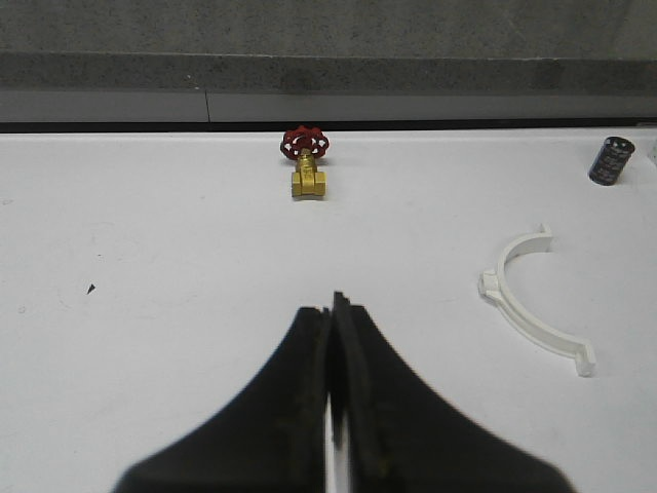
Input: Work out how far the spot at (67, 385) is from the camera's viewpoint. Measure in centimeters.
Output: ~35.8 cm
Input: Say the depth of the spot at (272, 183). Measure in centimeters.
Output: ~53.2 cm
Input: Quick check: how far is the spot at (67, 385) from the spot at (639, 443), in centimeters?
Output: ~39.9 cm
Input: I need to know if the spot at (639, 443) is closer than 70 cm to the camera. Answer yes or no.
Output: yes
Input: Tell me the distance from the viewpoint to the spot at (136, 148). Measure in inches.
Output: ~22.2 in
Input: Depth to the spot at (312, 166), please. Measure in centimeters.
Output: ~51.6 cm
